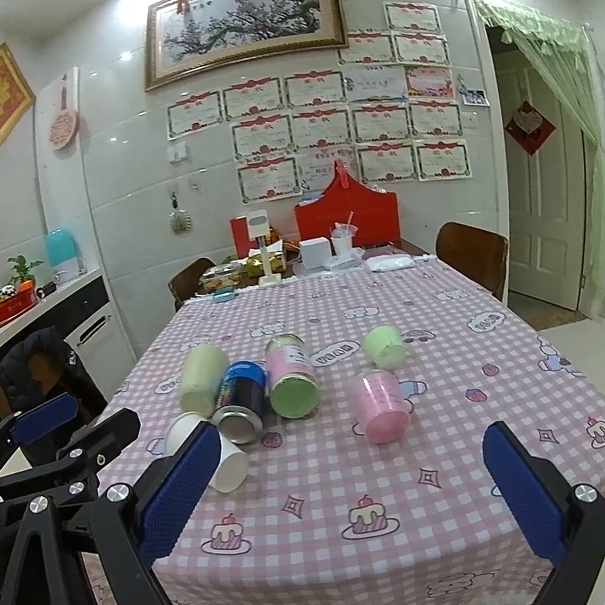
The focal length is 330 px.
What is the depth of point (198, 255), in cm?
142.2
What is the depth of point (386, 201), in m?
1.26
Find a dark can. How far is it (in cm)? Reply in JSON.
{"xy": [238, 417], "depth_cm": 36.8}
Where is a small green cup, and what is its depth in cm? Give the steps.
Position in the image: (385, 347)
Endpoints: (365, 355), (403, 342)
Size in the image = sqrt((403 - 365)^2 + (355 - 342)^2) = 40 px
Physical size ≈ 6.0 cm
Depth = focal length * physical size / size in the image = 330 * 6.0 / 40 = 49.5 cm
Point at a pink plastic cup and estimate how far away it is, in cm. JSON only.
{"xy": [382, 414], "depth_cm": 34.8}
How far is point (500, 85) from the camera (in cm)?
178.6
